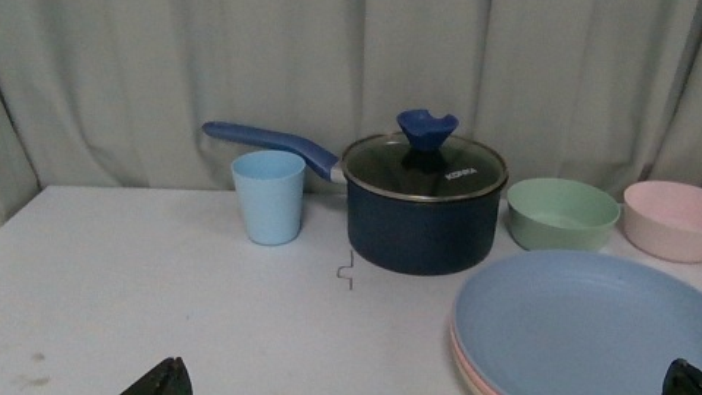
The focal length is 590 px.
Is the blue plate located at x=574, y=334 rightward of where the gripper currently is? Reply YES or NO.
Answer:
YES
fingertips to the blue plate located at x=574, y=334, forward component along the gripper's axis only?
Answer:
308 mm
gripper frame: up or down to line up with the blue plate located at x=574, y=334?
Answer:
down
